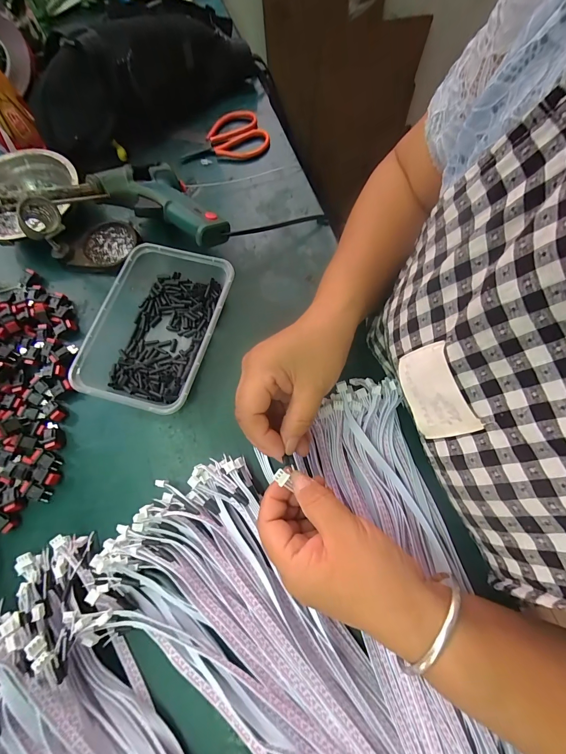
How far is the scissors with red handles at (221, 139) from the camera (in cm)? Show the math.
Endpoints: (183, 156), (265, 154)
Real size ≈ 10.7 cm
Size in pixels = sqrt((265 - 183)^2 + (156 - 154)^2) = 82 px
Focal length ≈ 320 px
Distance = focal length * real size / size in pixels = 320 * 10.7 / 82 = 41.8 cm
